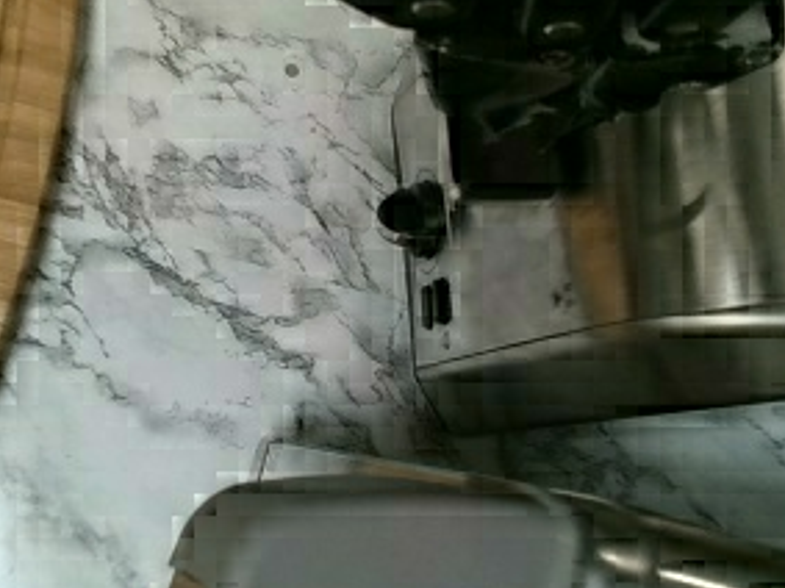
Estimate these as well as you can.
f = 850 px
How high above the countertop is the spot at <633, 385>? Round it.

Approximately 15 cm.

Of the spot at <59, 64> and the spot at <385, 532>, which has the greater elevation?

The spot at <385, 532>.

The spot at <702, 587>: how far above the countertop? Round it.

Approximately 21 cm.

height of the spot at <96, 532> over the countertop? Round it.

Approximately 0 cm.

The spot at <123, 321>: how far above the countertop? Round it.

Approximately 0 cm.

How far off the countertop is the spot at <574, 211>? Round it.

Approximately 15 cm.

